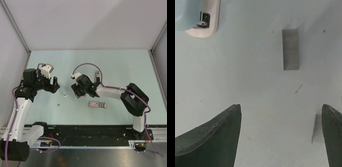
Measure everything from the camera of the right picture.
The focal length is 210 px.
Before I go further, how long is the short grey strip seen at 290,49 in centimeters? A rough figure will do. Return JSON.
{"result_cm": 4}

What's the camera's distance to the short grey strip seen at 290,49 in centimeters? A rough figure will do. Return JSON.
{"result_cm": 19}

